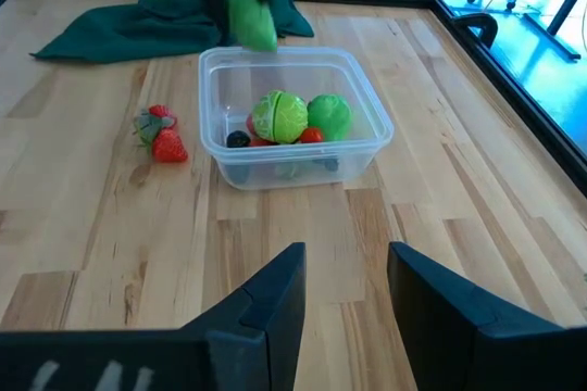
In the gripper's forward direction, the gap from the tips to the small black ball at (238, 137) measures 255 millimetres.
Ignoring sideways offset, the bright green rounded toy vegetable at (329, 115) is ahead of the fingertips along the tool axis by 268 millimetres.
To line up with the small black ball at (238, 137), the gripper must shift left.
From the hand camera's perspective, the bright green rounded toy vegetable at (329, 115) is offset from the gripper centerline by 7 millimetres up.
